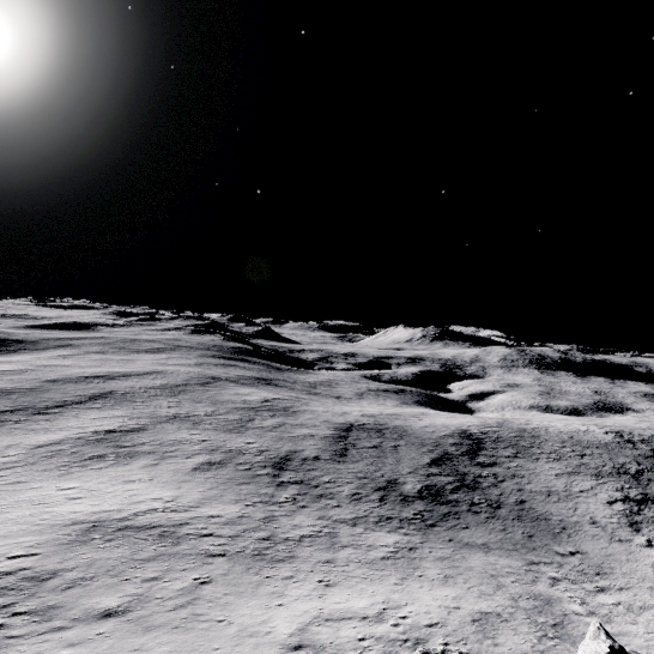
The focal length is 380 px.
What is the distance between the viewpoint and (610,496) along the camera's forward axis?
1633 inches

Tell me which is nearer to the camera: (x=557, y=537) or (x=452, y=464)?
(x=557, y=537)

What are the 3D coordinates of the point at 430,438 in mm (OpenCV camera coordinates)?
(15165, 16771, 55445)

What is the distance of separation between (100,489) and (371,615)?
2437cm

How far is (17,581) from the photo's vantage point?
17.8 meters

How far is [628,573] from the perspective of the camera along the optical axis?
2817cm

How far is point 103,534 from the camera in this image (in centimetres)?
2286

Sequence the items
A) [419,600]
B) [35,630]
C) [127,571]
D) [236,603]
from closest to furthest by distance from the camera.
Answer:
[35,630] < [236,603] < [127,571] < [419,600]

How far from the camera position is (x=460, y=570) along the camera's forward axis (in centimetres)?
2539

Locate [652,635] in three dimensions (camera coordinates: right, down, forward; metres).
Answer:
(17.72, 16.95, 20.31)

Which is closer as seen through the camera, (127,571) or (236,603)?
(236,603)

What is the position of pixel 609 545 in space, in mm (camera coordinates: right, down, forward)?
(23937, 18773, 31834)

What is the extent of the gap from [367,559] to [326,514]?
7.13 meters

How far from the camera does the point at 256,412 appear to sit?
6124 cm

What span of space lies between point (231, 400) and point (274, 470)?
31.1m

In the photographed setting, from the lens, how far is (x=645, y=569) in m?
28.7

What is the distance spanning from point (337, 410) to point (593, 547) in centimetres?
4405

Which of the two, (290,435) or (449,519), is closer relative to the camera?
(449,519)

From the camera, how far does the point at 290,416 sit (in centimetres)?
6061

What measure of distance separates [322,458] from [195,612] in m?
28.2

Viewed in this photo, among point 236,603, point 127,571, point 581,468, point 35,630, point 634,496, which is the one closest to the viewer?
point 35,630

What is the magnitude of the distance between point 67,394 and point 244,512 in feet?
175

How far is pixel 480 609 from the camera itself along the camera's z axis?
815 inches
